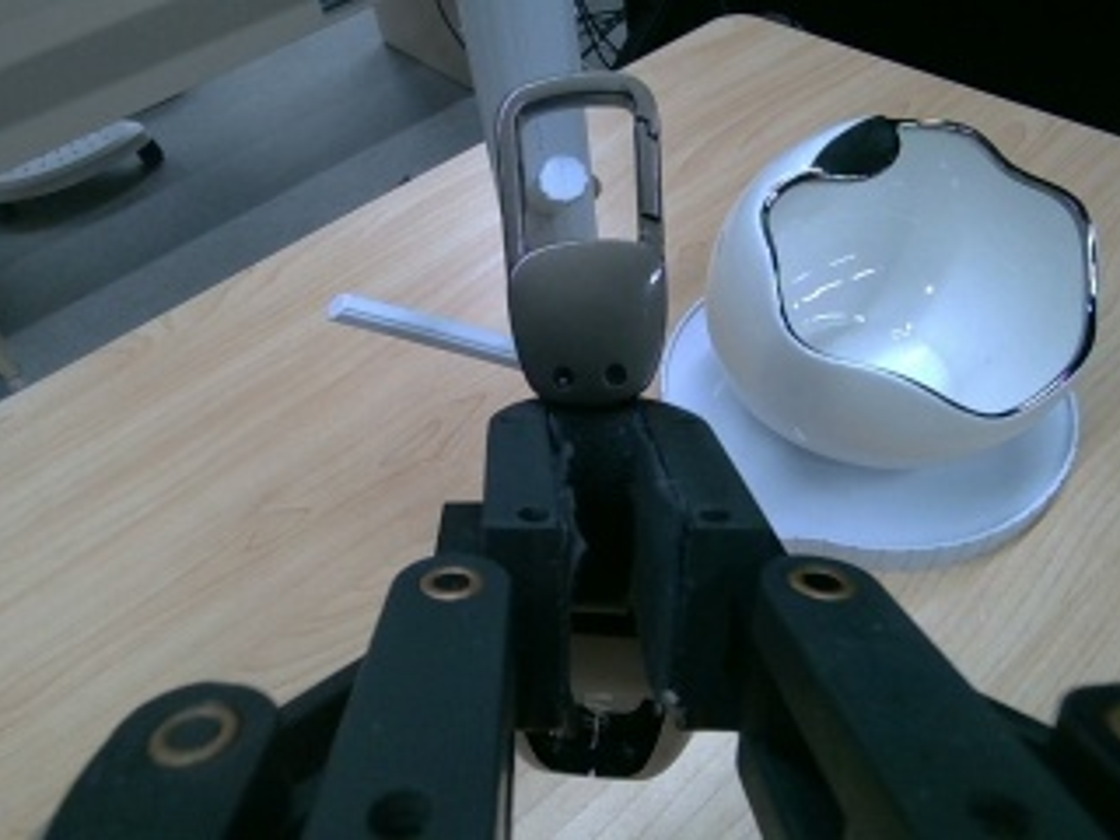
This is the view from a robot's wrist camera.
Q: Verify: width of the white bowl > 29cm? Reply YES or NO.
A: NO
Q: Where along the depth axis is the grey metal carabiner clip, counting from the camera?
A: about 10.1cm
